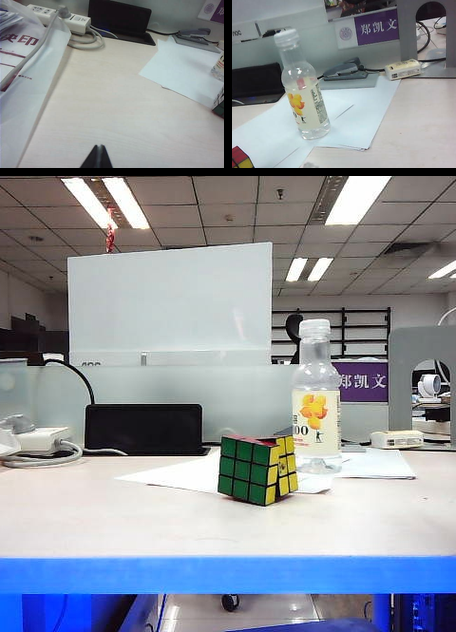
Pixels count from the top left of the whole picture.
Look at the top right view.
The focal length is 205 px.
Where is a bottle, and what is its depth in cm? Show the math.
Pixel: (302, 92)
Edge pixels: (285, 31), (317, 138)
Apparent size = √((317 - 285)² + (138 - 31)²) = 112 px
True size ≈ 20.2 cm
Depth = focal length × true size / apparent size = 205 × 20.2 / 112 = 37.0 cm
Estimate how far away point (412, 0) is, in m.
0.50
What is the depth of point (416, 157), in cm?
30.2
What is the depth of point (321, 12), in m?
0.72
